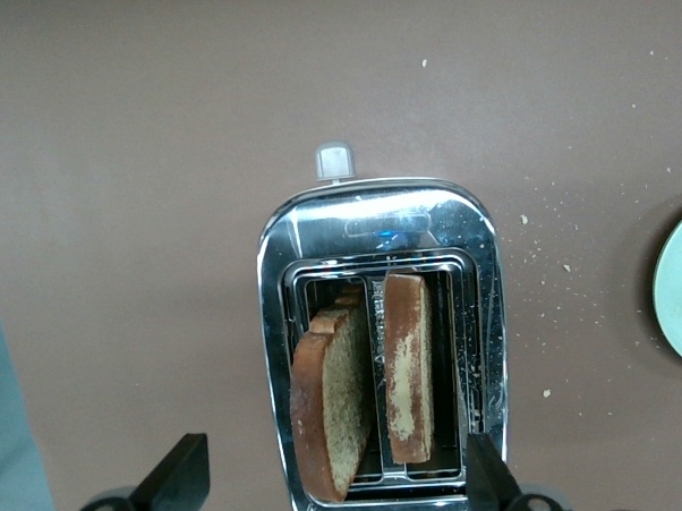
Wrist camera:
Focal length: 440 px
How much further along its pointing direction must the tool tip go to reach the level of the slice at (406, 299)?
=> Roughly 2.5 inches.
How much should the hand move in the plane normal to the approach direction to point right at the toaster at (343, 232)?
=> 0.1 inches left, then 3.1 inches up.
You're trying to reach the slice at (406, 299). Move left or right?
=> Right.
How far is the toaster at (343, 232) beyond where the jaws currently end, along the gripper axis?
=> Roughly 4.0 inches.
